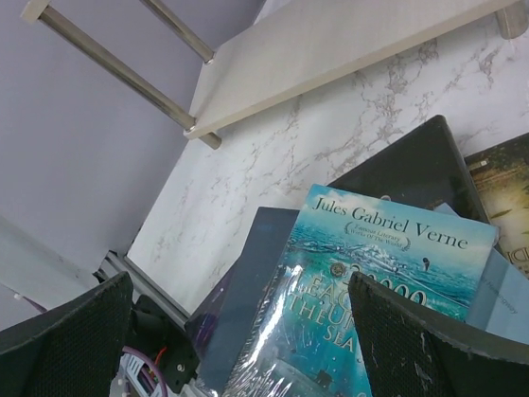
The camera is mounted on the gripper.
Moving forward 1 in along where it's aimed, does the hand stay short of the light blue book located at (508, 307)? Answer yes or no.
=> Yes
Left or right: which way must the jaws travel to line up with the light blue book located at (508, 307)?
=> The light blue book located at (508, 307)? right.
